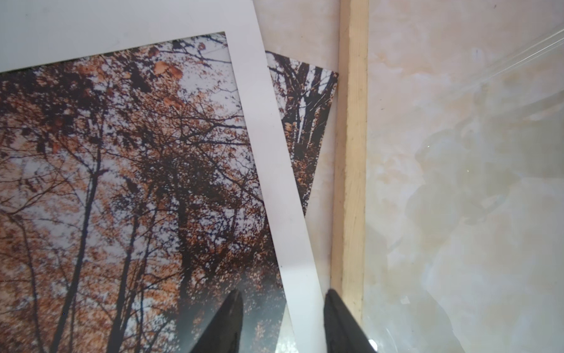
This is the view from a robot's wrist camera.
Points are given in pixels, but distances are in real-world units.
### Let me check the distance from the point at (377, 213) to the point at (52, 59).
247 millimeters

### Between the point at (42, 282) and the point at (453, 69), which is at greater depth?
the point at (453, 69)

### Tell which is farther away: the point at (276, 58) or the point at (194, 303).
the point at (276, 58)

